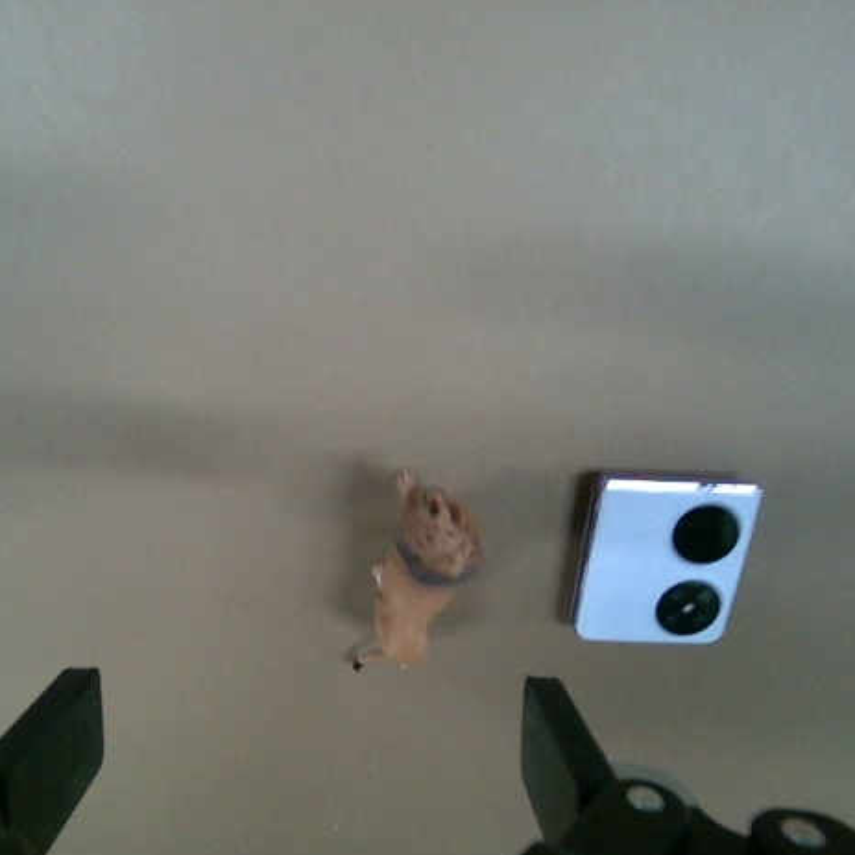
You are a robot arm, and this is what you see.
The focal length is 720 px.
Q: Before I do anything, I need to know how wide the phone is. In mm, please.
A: 74 millimetres
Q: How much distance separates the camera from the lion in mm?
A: 272 millimetres
